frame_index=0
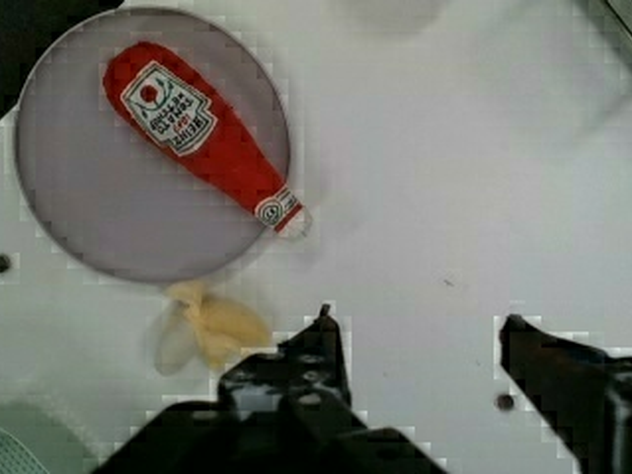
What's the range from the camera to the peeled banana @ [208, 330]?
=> 530 millimeters
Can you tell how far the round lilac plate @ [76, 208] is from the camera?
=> 523 millimeters
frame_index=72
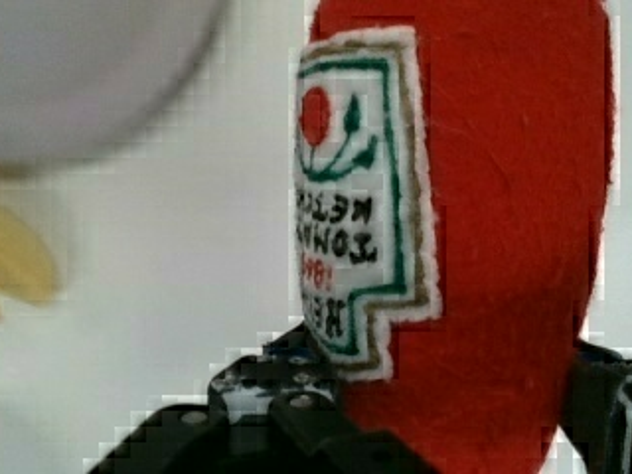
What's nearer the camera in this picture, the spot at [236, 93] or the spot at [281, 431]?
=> the spot at [281, 431]
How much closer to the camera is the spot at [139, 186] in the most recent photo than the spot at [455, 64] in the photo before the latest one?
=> 228 millimeters
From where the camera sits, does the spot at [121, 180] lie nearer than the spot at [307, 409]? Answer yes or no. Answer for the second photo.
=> no
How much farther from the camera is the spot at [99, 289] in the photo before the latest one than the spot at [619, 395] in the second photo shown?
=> 423 millimeters
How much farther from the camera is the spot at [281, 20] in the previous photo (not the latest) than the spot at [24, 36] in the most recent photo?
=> 213 millimeters
